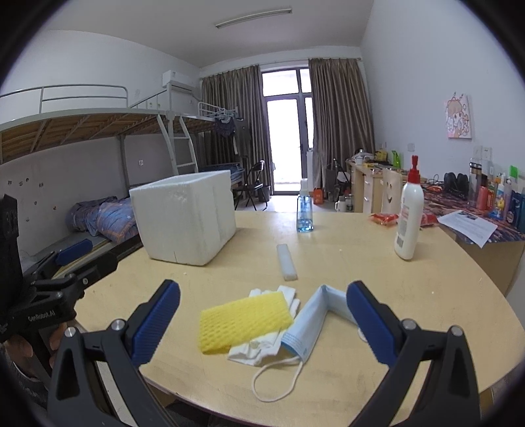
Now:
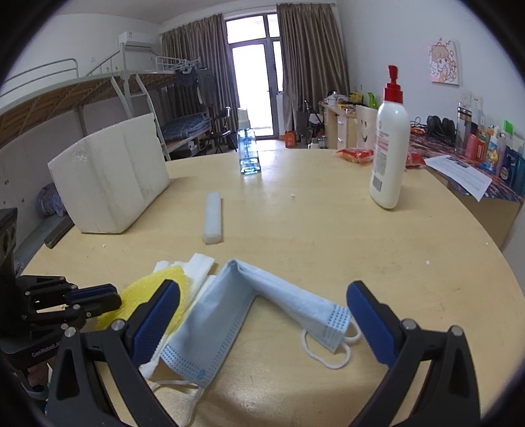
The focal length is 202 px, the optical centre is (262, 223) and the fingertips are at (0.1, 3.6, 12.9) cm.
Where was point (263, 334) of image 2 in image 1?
[335, 332]
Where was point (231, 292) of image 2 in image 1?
[321, 304]
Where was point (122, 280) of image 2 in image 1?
[216, 301]
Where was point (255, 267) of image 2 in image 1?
[336, 289]
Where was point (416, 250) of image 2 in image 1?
[426, 287]
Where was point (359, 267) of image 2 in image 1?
[387, 298]
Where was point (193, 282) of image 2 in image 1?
[287, 302]
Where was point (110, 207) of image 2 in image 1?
[199, 244]
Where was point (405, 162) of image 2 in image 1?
[420, 226]
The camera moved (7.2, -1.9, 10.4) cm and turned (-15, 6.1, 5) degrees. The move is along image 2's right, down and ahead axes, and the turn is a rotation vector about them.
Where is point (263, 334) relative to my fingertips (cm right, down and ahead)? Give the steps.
Same point in image 1: (335, 332)
Lens distortion: too large to triangulate
Depth ≈ 13.7 cm
Right of the camera ≈ 0.0 cm
Down from the camera ≈ 8.5 cm
Offset = (right, down, depth) − fingertips = (0.0, 8.5, 13.7) − (0.1, 3.6, 12.9) = (-0.1, 4.9, 0.8) cm
Between the fingers? no
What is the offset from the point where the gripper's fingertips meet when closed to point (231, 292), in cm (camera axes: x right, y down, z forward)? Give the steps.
Same point in image 1: (321, 304)
Lens distortion: too large to triangulate
Depth ≈ 13.5 cm
Right of the camera ≈ -2.2 cm
Down from the camera ≈ 4.9 cm
Offset = (right, down, depth) − fingertips = (-2.2, 4.9, 13.5) − (0.1, 3.6, 12.9) = (-2.3, 1.3, 0.6) cm
Between the fingers? maybe
